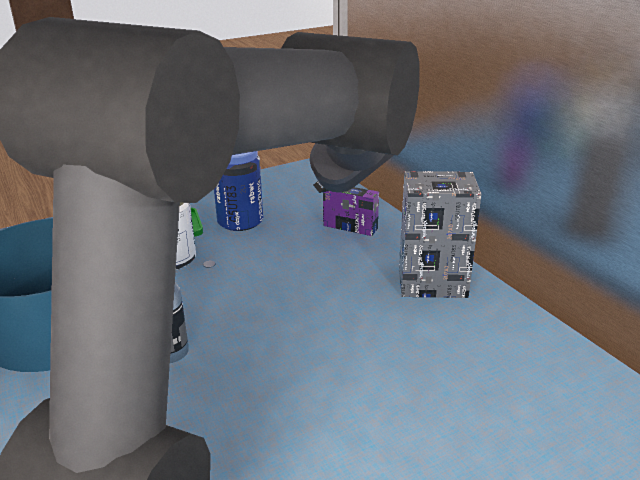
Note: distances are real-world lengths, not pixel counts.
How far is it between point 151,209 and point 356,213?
2.401 ft

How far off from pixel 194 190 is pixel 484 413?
19.71 inches

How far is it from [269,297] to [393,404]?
27.1 cm

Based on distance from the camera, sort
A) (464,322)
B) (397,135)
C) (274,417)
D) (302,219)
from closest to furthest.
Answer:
(397,135) < (274,417) < (464,322) < (302,219)

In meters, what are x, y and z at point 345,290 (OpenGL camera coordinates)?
(0.038, -0.075, -0.968)

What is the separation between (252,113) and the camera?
438mm

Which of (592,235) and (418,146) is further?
(418,146)

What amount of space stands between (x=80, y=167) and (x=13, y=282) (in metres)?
0.650

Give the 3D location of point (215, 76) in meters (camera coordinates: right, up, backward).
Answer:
(-0.062, 0.097, -0.387)

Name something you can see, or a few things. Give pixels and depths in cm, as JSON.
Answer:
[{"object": "box", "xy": [352, 210], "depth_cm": 109.9}]

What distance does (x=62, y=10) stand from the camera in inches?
122.54

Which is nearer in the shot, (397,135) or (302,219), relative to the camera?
(397,135)

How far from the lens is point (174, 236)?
411 mm

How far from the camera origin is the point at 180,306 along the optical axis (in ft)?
2.655

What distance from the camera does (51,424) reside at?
424 mm

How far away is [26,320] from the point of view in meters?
0.778

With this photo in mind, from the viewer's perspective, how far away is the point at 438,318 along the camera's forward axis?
906mm

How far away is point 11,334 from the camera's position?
78.8 cm
